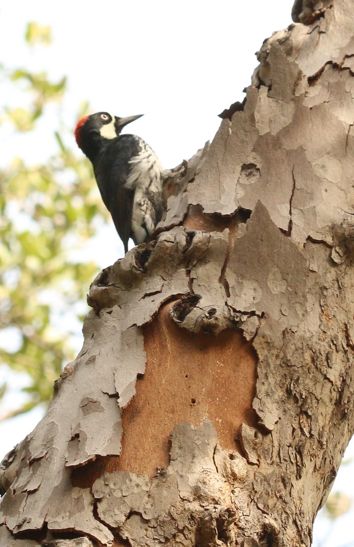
Any idea how wide the bark hole at pixel column 186, row 390 is? Use inches. Digits only.
=> 5.4
Guess the length of the dark crevice in bark at pixel column 290, row 206. Use inches. Digits only.
=> 2.9
From where this photo was taken, how far away is the bark hole at pixel column 186, row 390? Use inches. Digits only.
=> 35.2
